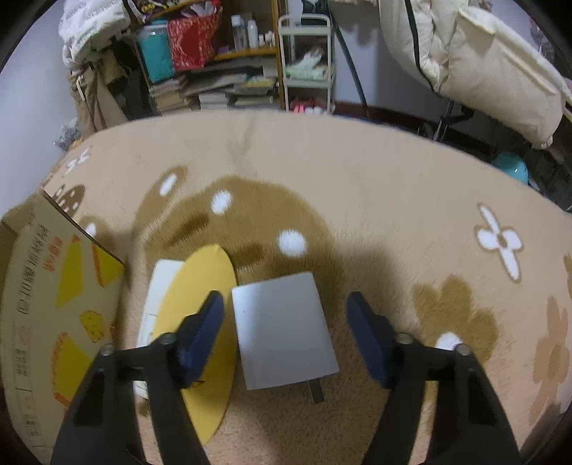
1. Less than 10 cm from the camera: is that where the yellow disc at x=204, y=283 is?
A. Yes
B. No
B
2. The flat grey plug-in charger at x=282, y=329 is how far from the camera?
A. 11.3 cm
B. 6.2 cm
A
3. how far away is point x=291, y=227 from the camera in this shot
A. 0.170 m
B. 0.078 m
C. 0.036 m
A
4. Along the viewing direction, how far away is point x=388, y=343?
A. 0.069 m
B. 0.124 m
A
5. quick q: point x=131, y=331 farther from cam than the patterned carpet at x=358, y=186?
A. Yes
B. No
B
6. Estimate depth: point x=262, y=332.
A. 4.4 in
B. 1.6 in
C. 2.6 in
A
